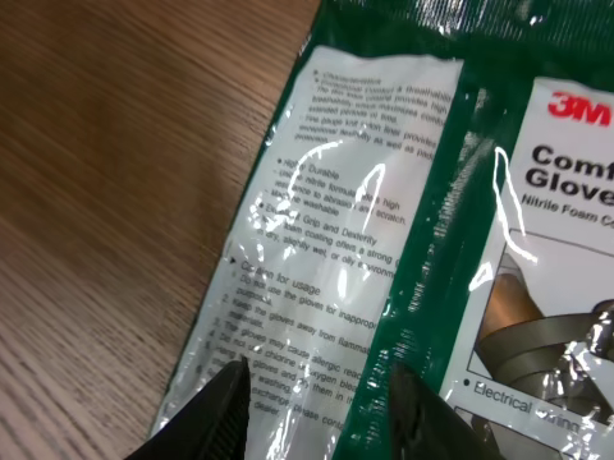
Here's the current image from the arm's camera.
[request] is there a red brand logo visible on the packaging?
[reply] yes, there is.
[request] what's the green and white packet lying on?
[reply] it's lying on a brown wood-look surface.
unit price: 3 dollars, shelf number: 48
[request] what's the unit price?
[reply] the unit price is 3 dollars.
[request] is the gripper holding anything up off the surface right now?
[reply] no, its black fingers look open and nothing is lifted.
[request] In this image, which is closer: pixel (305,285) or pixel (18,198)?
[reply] Pixel (305,285).
